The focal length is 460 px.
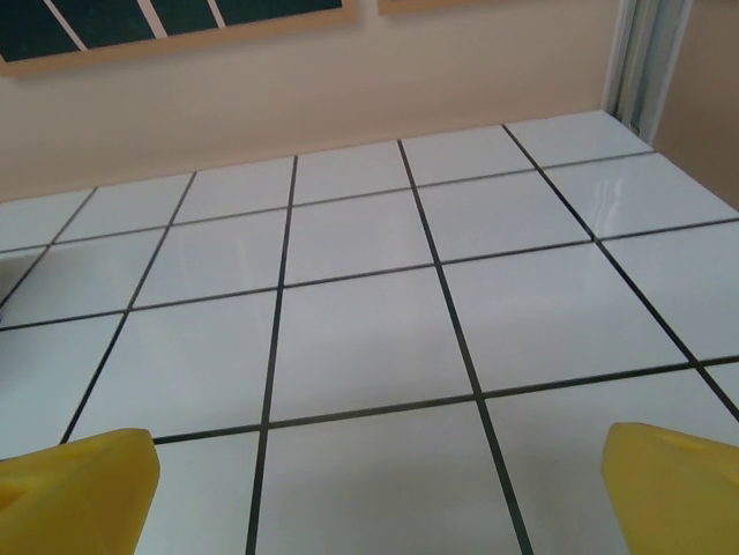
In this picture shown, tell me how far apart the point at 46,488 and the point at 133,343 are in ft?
0.713

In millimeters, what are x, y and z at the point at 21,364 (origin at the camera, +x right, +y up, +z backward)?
(-203, -48, -264)

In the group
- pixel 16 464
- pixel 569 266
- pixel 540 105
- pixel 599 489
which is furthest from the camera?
pixel 540 105

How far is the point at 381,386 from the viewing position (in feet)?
0.719

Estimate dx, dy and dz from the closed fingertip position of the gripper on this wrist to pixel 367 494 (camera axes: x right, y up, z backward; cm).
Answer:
(-0.3, -5.0, -8.7)

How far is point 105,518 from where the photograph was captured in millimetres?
78

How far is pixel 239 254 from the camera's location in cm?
32.2

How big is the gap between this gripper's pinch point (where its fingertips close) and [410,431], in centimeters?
11.1

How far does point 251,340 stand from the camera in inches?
10.04

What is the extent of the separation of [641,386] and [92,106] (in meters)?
0.500

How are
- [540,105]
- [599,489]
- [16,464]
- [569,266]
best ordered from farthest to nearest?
[540,105] > [569,266] > [599,489] > [16,464]

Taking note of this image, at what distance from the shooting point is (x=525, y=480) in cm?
17.6

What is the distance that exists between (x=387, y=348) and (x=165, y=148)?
0.351 metres

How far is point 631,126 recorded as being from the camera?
44.3cm

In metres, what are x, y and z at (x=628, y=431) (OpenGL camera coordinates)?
(0.049, -0.028, -0.085)

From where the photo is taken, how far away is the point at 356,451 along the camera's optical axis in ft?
0.641

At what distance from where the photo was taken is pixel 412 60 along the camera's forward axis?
16.93 inches

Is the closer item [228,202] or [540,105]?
[228,202]

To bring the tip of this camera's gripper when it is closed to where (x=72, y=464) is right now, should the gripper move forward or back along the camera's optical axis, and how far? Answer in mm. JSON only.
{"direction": "back", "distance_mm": 18}

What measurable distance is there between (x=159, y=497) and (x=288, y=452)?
5.6 centimetres

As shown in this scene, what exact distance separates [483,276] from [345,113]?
0.261 meters

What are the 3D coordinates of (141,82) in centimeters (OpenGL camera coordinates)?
(-21.4, 18.7, -42.5)

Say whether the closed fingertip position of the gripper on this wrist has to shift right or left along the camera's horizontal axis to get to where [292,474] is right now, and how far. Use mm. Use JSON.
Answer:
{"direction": "left", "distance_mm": 34}

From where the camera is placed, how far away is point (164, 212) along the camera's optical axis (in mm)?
386

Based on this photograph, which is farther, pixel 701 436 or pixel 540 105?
pixel 540 105

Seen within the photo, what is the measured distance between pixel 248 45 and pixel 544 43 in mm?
276

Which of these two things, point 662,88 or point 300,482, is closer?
point 300,482
